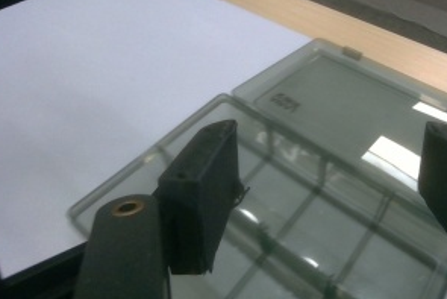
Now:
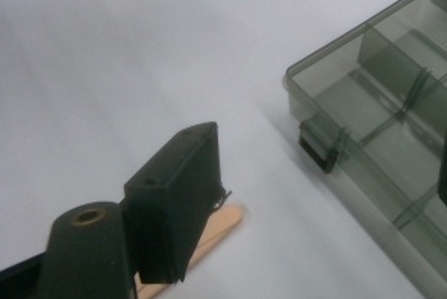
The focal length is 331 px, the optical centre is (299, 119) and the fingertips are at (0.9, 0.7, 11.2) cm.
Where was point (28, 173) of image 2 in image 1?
out of view
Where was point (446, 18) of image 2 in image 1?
[245, 120]
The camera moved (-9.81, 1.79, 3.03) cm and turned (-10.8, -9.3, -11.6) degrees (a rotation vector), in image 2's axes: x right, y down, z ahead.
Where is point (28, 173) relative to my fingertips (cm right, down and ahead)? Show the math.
In image 1: out of view, so can't triangulate
Depth ≈ 19.5 cm
Right of the camera ≈ -16.2 cm
Down from the camera ≈ 3.2 cm
From the fingertips = (right, down, depth) - fingertips = (-16.2, 3.2, 19.5) - (0.9, 0.7, 11.2) = (-17.1, 2.5, 8.3) cm
Between the fingers? no
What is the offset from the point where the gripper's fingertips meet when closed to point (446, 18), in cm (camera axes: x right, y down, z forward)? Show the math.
In image 1: (245, 120)
Lens distortion: small
With the camera's turn undone = (245, 120) rotated by (10.8, 9.3, 11.6) degrees = (306, 52)
Shift in x = 306 - 446 = -140 px
Pixels from centre = 306 - 299 = 7 px
Depth = (focal length · move right - pixels from centre · move ahead) / shift = (331 · (-9.81) - 7 · 3.03) / (-140) = (-3247.11 - 21.21) / (-140) = -3268.32 / (-140) = 23.3 cm
Right of the camera = (x - centre x) · depth / focal length = (446 - 299) · 23.3 / 331 = 10.3 cm
Down from the camera = (y - centre y) · depth / focal length = (18 - 119) · 23.3 / 331 = -7.1 cm
From the fingertips = (right, down, depth) - fingertips = (10.3, -7.1, 23.3) - (0.9, 0.7, 11.2) = (9.4, -7.8, 12.1) cm
Between the fingers? no
